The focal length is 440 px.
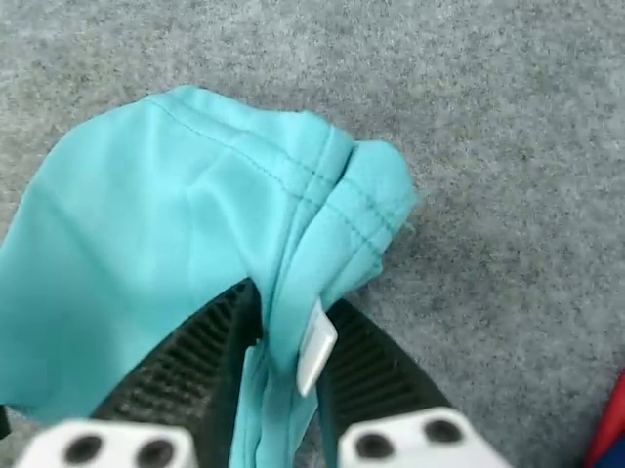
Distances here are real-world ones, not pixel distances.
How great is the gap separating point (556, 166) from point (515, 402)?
9.9cm

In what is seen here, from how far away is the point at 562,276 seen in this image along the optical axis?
184 millimetres

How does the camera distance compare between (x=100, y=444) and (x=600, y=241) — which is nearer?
(x=100, y=444)

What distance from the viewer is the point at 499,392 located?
0.595 ft

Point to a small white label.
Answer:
[317,352]

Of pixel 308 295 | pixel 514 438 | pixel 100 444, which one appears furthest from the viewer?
pixel 514 438

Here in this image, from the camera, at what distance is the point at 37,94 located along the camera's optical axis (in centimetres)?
20.3

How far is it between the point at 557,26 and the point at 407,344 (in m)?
0.15

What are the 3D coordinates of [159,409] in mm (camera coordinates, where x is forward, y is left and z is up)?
(83, 27, -34)

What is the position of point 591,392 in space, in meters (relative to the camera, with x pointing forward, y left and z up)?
(0.180, -0.115, -0.067)

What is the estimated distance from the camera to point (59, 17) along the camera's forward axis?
20.5cm

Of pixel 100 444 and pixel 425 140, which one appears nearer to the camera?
pixel 100 444

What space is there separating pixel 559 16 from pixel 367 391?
7.48 inches

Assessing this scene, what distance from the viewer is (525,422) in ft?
0.59

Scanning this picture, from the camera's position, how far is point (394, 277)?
7.38 inches

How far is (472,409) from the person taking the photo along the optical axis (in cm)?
18.1

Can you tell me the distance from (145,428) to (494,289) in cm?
15.2

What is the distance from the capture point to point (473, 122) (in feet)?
0.63
